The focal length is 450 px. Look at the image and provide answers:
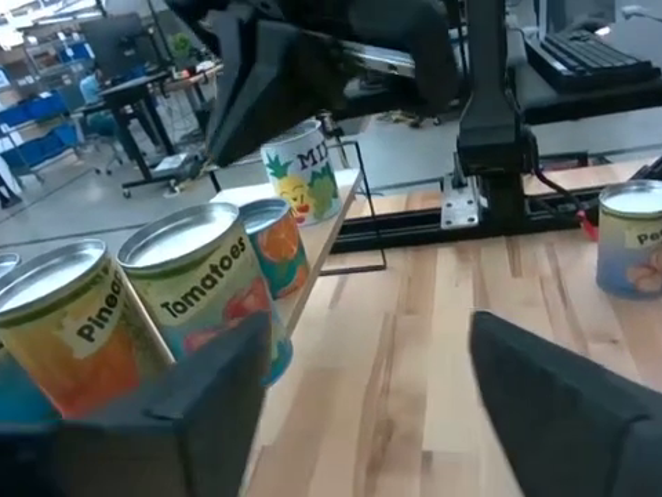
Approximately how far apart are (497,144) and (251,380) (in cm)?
51.6

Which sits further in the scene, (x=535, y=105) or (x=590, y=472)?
(x=535, y=105)

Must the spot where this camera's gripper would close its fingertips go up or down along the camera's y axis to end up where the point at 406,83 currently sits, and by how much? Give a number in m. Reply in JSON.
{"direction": "up", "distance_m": 0.105}

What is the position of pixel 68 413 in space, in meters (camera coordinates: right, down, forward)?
(-0.144, 0.090, 0.242)

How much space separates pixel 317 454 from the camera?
1.256 ft

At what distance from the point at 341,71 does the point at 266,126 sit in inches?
1.96

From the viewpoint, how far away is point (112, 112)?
12.332 feet

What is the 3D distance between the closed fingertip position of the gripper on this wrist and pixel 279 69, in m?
0.168

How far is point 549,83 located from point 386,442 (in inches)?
32.73

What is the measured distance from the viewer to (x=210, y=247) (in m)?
0.218

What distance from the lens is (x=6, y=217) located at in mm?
4599

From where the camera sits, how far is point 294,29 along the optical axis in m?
0.217

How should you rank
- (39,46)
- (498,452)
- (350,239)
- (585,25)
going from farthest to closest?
(39,46) → (585,25) → (350,239) → (498,452)

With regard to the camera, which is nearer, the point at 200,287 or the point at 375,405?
the point at 200,287

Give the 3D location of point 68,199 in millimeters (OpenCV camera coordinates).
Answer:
(-2689, -500, 4536)

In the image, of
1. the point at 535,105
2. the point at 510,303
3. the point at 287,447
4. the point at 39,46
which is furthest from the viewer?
the point at 39,46

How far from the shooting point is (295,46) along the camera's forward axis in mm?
221

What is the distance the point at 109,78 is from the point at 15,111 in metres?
1.897

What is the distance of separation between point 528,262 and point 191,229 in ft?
1.412

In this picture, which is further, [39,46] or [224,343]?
[39,46]

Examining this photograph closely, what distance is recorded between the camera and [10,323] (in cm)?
20.9

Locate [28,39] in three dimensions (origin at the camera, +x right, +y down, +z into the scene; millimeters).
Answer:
(-3263, -2251, 4774)

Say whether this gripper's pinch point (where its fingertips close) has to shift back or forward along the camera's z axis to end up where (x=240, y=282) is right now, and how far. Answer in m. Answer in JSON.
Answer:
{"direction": "forward", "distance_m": 0.125}

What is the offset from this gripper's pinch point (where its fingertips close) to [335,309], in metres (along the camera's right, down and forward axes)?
(-0.004, 0.056, 0.447)

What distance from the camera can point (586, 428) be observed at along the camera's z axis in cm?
6.4

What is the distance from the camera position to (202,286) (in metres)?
0.221

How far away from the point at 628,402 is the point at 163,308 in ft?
0.674
